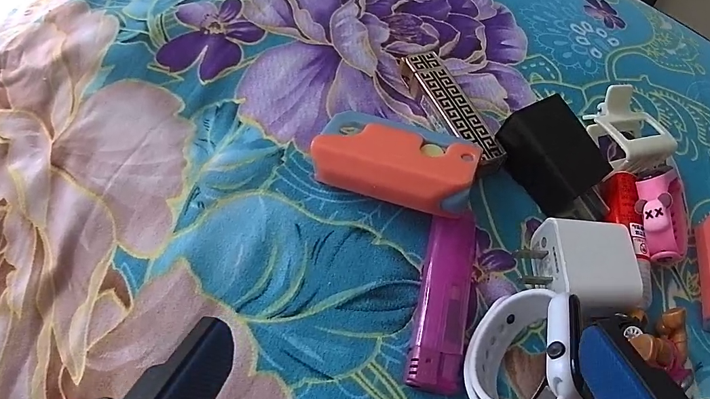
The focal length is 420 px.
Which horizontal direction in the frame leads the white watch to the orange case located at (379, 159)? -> Left.
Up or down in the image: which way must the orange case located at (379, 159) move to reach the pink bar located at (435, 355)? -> Down.
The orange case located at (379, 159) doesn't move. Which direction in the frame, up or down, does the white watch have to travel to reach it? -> Up.
